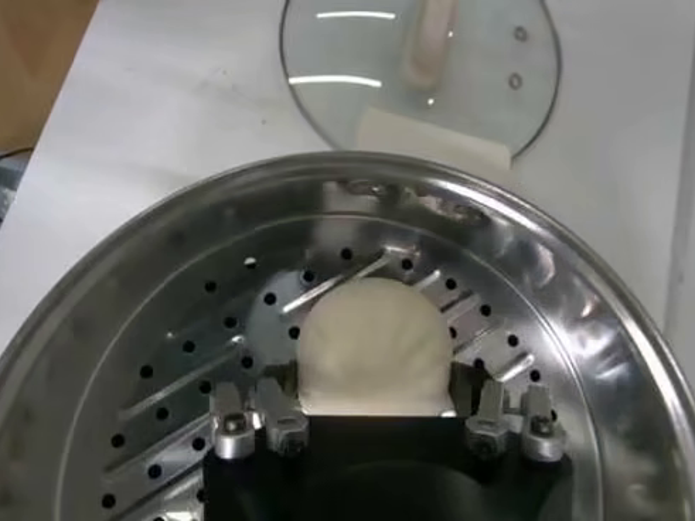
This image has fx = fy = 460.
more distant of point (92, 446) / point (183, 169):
point (183, 169)
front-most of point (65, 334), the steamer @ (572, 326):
point (65, 334)
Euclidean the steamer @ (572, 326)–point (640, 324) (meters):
0.04
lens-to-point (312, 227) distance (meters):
0.26
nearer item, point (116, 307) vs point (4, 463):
point (4, 463)
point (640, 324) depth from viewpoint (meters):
0.19
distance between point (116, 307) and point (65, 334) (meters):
0.03
